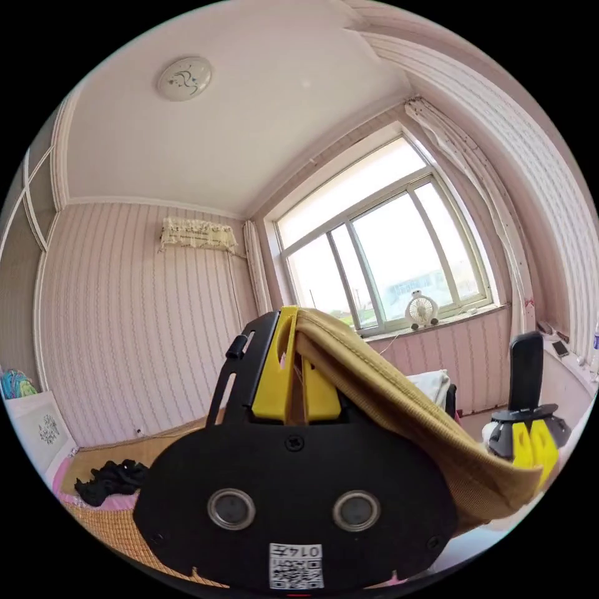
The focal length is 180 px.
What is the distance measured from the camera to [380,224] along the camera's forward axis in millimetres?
1745

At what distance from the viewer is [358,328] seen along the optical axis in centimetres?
194.9

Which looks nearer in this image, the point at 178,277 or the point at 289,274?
the point at 178,277

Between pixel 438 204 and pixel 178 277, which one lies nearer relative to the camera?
pixel 438 204

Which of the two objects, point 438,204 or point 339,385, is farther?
point 438,204

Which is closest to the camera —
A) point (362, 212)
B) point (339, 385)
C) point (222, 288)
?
point (339, 385)

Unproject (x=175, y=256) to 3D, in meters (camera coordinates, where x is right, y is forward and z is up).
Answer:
(-1.699, 1.942, 0.656)

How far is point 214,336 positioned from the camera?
212.4 centimetres

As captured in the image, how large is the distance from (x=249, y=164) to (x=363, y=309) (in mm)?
2464

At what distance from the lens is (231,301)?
7.997 feet

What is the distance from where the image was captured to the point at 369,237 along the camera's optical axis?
184.5 cm

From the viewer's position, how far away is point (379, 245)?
1.783 meters

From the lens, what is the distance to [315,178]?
2038 millimetres

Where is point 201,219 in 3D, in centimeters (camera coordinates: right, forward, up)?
(-159.6, 232.6, 137.4)

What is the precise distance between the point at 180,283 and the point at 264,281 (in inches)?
47.30

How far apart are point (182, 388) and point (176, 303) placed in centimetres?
102.9

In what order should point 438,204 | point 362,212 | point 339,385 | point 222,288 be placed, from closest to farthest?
point 339,385, point 438,204, point 362,212, point 222,288

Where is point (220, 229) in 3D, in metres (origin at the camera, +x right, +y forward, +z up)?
(-1.198, 2.297, 1.121)

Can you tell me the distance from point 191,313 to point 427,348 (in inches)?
103.93

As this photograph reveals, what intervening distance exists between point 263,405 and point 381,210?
220.7cm

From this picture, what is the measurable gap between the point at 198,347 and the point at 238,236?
1.893 m

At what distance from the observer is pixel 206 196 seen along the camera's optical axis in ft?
7.264

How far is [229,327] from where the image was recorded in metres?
2.302
